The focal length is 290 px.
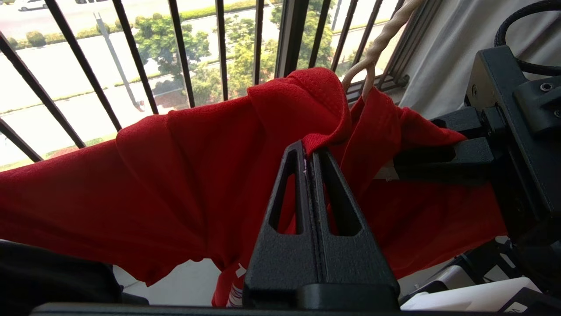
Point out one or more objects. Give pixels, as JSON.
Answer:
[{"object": "red garment", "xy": [175, 175]}, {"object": "cream hanger", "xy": [376, 48]}]

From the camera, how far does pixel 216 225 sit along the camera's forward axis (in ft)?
0.640

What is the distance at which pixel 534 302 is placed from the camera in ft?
0.851

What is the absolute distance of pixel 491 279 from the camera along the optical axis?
54.9 centimetres

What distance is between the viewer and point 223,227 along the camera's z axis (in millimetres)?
196
